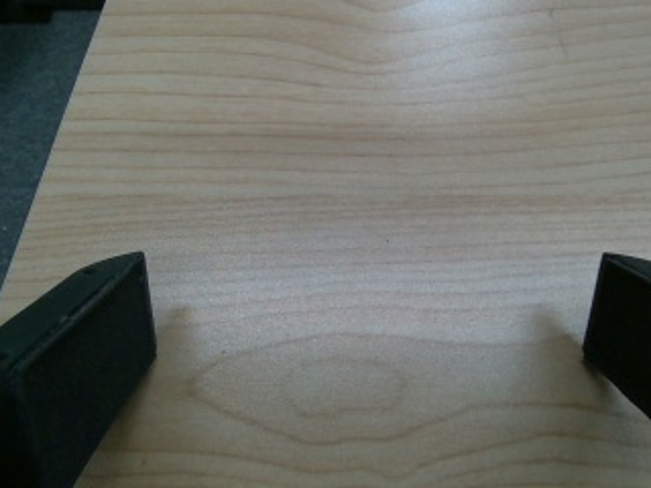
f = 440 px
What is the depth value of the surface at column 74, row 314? 2.5in
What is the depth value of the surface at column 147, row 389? 3.7in
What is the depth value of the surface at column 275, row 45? 5.6in
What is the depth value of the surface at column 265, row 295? 4.1in
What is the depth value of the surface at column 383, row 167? 4.7in
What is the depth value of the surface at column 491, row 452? 3.5in
